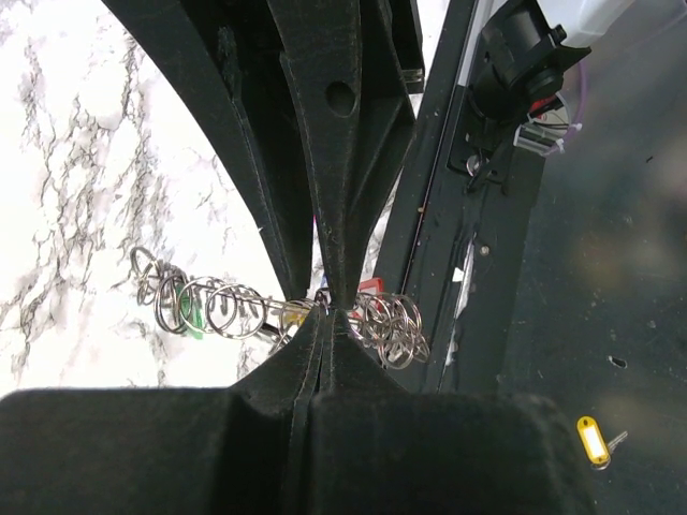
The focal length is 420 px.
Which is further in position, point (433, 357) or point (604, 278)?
point (604, 278)

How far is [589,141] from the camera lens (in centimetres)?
51.8

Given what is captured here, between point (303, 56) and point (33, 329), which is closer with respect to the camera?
point (303, 56)

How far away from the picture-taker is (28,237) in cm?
40.7

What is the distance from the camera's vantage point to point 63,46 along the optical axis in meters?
0.446

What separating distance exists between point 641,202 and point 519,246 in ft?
0.587

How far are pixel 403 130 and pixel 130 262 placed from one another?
35.2cm

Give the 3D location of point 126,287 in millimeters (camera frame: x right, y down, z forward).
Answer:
(-218, 24, 413)

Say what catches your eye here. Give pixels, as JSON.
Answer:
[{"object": "red tag", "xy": [370, 285]}, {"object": "green tag", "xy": [194, 319]}]

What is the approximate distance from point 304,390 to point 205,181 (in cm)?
40.7

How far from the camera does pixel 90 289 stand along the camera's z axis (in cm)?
40.7

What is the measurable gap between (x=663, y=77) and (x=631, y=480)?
504mm

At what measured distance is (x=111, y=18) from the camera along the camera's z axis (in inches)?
18.11

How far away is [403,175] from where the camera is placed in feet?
1.574

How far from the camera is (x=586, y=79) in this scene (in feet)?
1.752

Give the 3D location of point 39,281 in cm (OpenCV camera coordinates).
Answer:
(-29.7, 1.8, 40.2)

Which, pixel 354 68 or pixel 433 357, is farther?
pixel 433 357

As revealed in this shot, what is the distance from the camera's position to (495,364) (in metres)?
0.451
